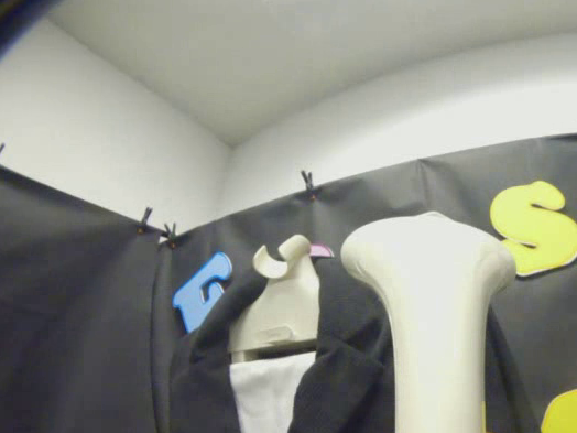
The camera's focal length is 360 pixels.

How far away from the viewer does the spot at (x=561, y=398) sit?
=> About 39.4 centimeters.
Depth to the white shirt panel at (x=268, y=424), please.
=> About 28.0 centimeters.
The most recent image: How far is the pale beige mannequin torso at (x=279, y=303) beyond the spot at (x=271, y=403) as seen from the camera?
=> About 8.4 centimeters.
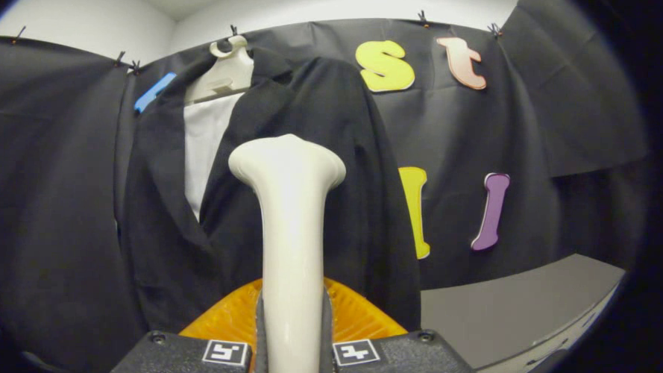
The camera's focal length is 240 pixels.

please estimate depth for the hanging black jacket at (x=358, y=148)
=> About 28.5 centimeters.
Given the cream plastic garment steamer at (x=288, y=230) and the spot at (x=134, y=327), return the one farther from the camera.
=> The spot at (x=134, y=327).
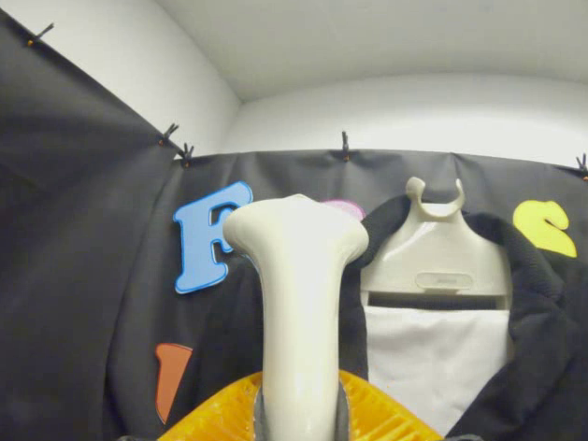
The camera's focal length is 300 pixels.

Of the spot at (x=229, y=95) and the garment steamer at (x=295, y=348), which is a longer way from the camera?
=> The spot at (x=229, y=95).
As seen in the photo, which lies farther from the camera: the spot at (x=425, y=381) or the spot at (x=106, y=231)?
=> The spot at (x=106, y=231).
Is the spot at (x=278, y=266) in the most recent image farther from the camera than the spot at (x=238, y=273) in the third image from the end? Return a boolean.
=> False
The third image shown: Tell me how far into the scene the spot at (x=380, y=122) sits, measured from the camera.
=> About 114.1 centimeters.
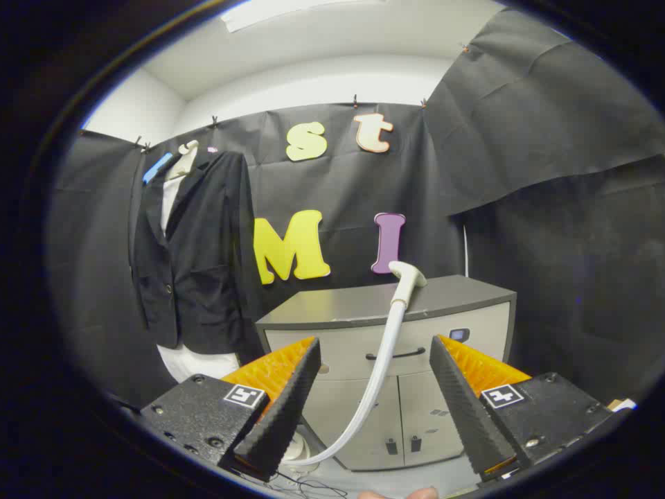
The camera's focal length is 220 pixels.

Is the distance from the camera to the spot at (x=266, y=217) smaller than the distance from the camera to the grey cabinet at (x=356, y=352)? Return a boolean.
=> False
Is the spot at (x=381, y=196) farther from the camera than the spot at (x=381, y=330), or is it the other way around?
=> The spot at (x=381, y=196).
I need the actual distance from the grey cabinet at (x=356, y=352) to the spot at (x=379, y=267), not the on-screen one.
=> About 61.8 centimeters.
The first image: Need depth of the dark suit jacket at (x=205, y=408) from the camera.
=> About 31.5 centimeters.
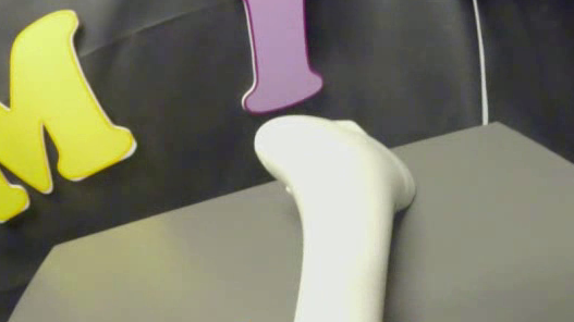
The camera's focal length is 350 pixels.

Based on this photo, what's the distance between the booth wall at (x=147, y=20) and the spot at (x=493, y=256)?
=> About 56.5 centimeters.
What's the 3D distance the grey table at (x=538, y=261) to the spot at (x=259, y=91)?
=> About 51.6 centimeters.
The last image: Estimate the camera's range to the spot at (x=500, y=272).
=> About 14.8 centimeters.
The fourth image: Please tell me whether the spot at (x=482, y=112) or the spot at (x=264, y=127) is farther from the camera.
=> The spot at (x=264, y=127).
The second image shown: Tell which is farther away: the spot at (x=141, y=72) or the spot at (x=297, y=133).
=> The spot at (x=141, y=72).
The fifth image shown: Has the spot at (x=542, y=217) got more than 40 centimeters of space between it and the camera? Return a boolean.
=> False
